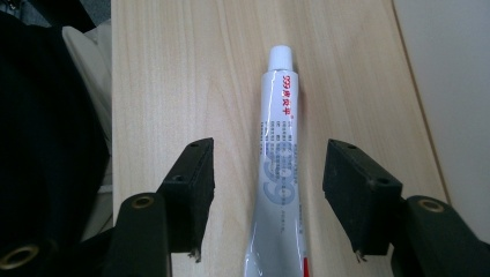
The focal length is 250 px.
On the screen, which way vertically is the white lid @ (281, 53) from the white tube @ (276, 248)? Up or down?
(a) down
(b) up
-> b
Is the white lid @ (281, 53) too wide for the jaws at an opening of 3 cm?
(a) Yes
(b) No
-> b
